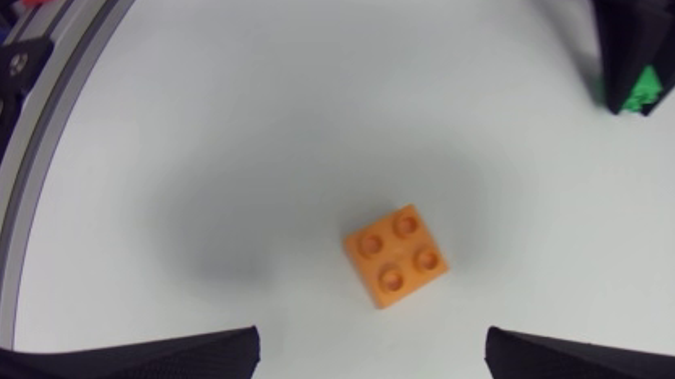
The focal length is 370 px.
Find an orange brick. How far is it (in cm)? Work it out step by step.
Pixel: (399, 256)
Edges: (359, 275), (431, 234)
Size in the image = √((431 − 359)² + (275 − 234)²) = 83 px
Physical size ≈ 3.3 cm
Distance from the camera = focal length × physical size / size in the image = 370 × 3.3 / 83 = 14.7 cm
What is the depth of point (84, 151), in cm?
15.2
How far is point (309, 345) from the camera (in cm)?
15.2
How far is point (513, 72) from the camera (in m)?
0.196
